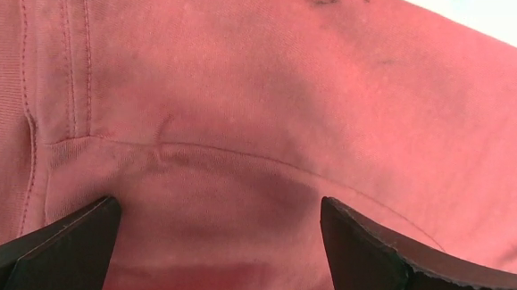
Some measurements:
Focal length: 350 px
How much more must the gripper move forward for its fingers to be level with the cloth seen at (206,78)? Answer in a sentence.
Only counting the approach direction, the cloth seen at (206,78) is forward of the fingertip plane by 32 millimeters.
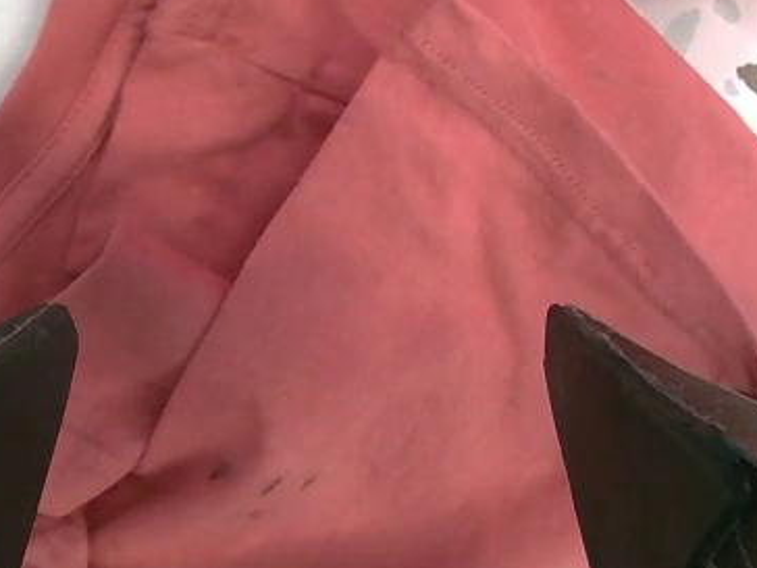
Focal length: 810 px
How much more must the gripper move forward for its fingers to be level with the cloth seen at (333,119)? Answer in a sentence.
Only counting the approach direction, the cloth seen at (333,119) is forward of the fingertip plane by 80 millimeters.
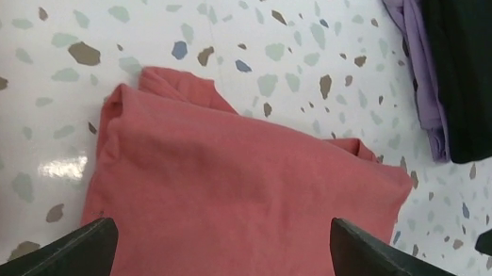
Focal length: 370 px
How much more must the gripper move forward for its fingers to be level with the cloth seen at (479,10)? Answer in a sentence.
Only counting the approach direction, the cloth seen at (479,10) is forward of the fingertip plane by 294 millimeters.
